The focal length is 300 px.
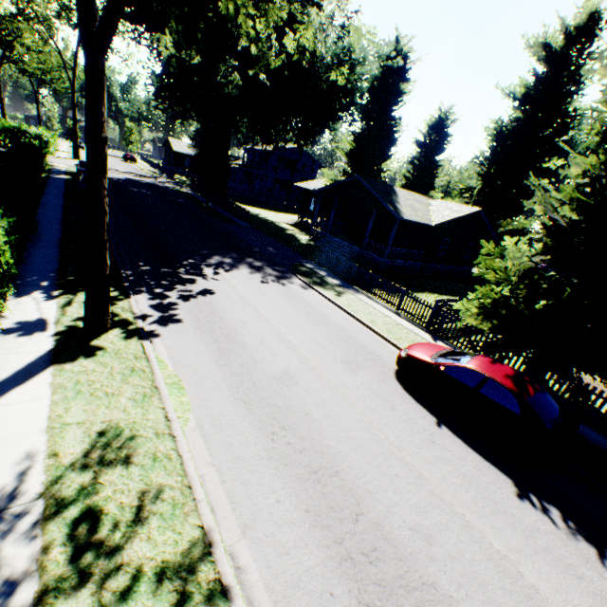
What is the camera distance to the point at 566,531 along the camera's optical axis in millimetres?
6266

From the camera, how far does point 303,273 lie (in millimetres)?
18547

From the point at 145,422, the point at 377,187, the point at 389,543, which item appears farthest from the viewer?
the point at 377,187

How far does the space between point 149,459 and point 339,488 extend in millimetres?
3574

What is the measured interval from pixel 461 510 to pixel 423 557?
153cm

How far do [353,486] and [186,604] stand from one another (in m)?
3.32

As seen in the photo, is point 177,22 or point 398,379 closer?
point 398,379

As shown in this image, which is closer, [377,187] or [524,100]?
[377,187]

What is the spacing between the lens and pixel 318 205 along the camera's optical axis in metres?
30.5

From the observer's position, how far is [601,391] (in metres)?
10.1

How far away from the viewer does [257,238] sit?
81.1 ft

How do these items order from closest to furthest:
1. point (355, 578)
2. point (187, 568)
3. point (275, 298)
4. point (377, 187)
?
point (187, 568) < point (355, 578) < point (275, 298) < point (377, 187)

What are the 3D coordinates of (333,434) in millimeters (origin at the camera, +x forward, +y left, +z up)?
(7160, -705, -3099)

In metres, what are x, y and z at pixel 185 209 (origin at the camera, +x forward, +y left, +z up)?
(29.56, 11.50, 9.19)

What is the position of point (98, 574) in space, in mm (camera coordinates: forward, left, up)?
(3867, 2616, -3450)

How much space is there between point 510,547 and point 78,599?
692cm

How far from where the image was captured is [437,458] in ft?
23.9

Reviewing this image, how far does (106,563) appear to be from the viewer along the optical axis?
398 cm

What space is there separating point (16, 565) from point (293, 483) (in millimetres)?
3934

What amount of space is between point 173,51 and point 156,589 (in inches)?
350

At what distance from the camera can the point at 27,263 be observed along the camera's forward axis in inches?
440

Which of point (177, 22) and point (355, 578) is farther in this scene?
point (177, 22)

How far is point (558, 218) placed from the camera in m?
9.71
